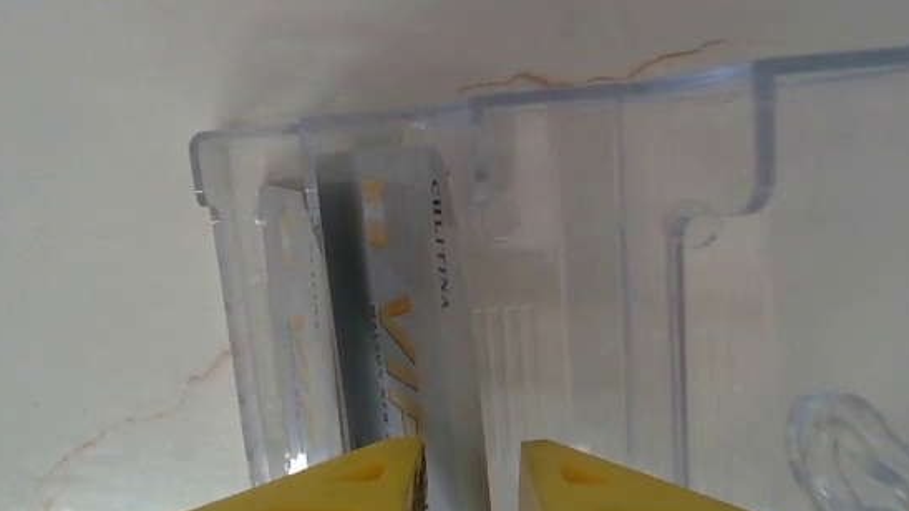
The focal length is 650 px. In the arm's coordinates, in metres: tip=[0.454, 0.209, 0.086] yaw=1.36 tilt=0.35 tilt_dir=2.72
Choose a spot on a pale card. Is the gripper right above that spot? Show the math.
Pale card: pixel (415, 311)
Going straight down, the gripper lands at: (470, 451)
Gap right in the picture ≈ -0.009 m
Gap up in the picture ≈ 0.021 m
Picture right, in the arm's axes = (cos(yaw), sin(yaw)) = (cos(1.36), sin(1.36)) = (0.209, 0.978)
Picture up, in the arm's axes = (-sin(yaw), cos(yaw)) = (-0.978, 0.209)
Move = gap right * picture right + gap up * picture up = -0.009 * (0.209, 0.978) + 0.021 * (-0.978, 0.209) = (-0.022, -0.004) m
Target = tip + move = (0.454, 0.209) + (-0.022, -0.004) = (0.432, 0.205) m
Length of the move = sqrt((-0.022)^2 + (-0.004)^2) = 0.022 m
Lined up (within 0.02 m)? 0.022 >= 0.02, so no
